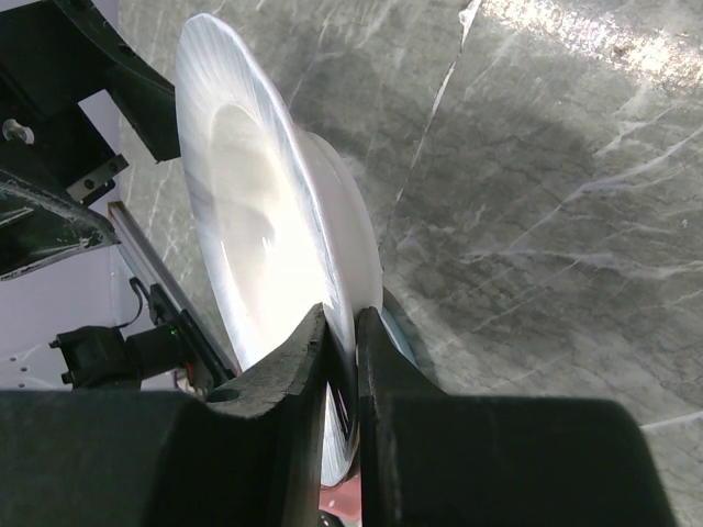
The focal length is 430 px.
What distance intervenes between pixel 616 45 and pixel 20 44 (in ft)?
0.943

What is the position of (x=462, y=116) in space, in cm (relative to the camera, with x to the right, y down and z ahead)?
(5.6, -7.8, 23.1)

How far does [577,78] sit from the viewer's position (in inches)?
7.40

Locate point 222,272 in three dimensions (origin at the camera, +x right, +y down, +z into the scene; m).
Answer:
(-0.078, 0.007, 0.243)

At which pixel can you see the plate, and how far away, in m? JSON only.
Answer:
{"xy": [250, 209], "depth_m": 0.227}

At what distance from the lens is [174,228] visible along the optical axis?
555mm

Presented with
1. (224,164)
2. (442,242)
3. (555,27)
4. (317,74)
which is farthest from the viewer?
(317,74)

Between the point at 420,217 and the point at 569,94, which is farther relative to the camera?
the point at 420,217

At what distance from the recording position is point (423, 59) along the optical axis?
241 mm

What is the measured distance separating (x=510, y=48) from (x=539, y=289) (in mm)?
119

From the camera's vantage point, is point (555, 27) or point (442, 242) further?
point (442, 242)

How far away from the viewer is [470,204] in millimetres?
239

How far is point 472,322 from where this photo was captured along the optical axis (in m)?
0.254

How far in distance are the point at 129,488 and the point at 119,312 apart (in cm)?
93.4

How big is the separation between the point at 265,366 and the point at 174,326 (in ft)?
1.792

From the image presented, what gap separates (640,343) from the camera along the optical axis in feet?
0.629

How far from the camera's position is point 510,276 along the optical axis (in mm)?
231

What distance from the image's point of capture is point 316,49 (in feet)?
0.985
